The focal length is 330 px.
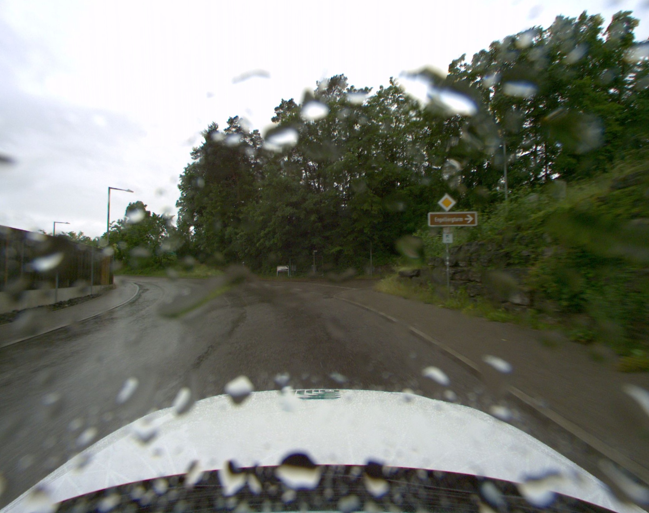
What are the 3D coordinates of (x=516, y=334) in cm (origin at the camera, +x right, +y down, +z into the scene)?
(362, 148, 642)

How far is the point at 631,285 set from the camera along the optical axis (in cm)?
529

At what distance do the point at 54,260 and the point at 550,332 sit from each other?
15.9m

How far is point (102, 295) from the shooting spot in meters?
15.3

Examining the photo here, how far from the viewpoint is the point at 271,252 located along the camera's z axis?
32401 mm

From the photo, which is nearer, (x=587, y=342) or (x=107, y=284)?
(x=587, y=342)

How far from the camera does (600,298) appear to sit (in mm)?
5618

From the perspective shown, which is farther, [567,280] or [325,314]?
[325,314]

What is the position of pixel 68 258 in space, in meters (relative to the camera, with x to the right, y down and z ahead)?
(-10.94, 0.05, 13.41)

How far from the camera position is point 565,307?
6.25m

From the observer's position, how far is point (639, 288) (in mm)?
5146

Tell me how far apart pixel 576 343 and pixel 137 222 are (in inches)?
2383

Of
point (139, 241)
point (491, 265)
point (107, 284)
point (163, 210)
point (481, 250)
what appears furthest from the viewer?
point (163, 210)

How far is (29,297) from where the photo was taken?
422 inches

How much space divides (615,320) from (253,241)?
34902 mm

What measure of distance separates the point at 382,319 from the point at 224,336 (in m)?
4.32

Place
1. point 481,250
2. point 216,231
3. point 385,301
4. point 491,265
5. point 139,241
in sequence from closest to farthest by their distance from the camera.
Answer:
point 491,265, point 481,250, point 385,301, point 216,231, point 139,241

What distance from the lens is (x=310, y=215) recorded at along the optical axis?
29749 millimetres

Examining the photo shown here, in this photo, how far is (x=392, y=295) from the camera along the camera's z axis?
14.1m

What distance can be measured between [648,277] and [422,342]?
11.2 ft

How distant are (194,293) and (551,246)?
1597cm

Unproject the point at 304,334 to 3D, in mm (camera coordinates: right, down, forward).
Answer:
(-468, 1691, 7156)

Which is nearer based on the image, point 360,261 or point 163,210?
point 360,261
